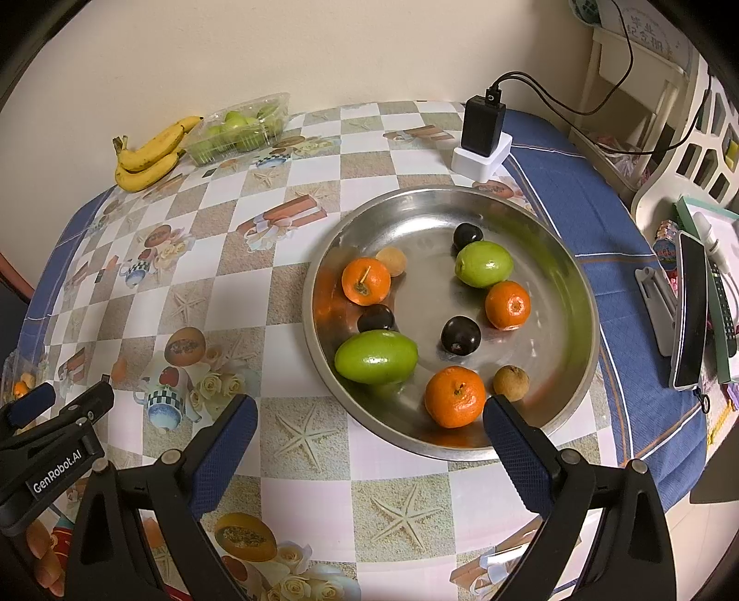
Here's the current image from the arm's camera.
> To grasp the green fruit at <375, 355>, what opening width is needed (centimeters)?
3.4
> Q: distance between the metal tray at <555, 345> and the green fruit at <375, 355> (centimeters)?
15.0
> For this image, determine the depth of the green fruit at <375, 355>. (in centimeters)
17.3
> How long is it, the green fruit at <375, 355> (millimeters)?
53
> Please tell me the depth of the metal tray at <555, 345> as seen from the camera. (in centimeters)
19.5
